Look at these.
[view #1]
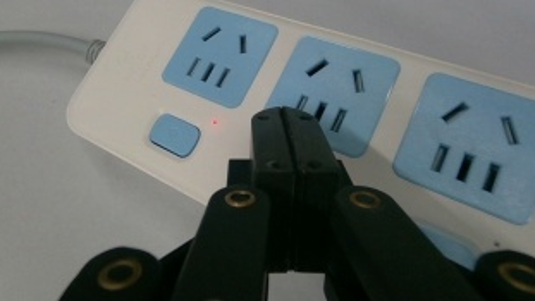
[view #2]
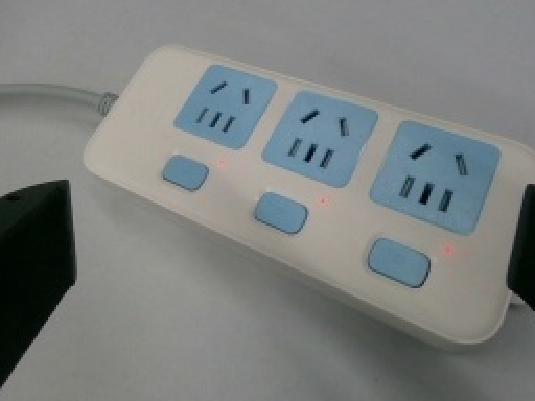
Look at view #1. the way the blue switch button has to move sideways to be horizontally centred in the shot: right.
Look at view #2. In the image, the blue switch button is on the right.
